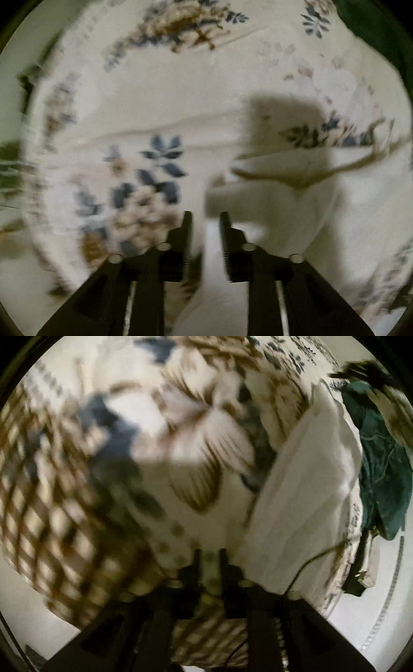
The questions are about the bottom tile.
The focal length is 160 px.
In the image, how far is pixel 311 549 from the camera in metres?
0.158

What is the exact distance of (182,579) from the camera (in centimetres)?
8.3

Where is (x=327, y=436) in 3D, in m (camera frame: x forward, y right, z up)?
(0.158, 0.171, 0.105)

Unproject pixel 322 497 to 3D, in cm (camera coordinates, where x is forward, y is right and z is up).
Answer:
(15.6, 14.3, 1.6)

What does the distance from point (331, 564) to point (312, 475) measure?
6.81 inches

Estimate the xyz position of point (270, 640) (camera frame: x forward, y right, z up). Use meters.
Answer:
(0.039, 0.023, -0.046)

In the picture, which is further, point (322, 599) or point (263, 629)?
point (322, 599)

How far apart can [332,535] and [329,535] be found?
0.017 meters

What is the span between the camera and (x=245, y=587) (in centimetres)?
7.5

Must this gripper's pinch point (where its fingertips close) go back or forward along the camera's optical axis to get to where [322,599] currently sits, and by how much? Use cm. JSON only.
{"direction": "forward", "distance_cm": 8.5}

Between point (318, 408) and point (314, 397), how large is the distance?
0.063ft

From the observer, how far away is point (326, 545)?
6.85 inches

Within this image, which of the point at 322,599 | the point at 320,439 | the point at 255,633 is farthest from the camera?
the point at 322,599

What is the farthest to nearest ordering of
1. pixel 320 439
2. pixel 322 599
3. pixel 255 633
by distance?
1. pixel 322 599
2. pixel 320 439
3. pixel 255 633

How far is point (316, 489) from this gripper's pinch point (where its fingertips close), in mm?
140

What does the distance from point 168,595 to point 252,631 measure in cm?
4.3

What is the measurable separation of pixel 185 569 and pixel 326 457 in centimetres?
20.8

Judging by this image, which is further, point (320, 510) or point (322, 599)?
point (322, 599)

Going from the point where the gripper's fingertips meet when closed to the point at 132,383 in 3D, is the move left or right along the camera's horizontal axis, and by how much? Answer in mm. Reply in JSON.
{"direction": "left", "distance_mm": 43}

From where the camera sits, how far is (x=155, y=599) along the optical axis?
0.065m

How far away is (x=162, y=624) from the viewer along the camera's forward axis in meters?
0.049

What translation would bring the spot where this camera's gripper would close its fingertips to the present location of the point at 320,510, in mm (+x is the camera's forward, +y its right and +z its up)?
(26, 139, 35)

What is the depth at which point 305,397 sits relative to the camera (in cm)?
13.9

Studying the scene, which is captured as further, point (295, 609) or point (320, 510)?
point (320, 510)

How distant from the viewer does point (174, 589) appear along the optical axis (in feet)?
0.240

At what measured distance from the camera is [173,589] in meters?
0.073

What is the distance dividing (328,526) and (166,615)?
0.218 metres
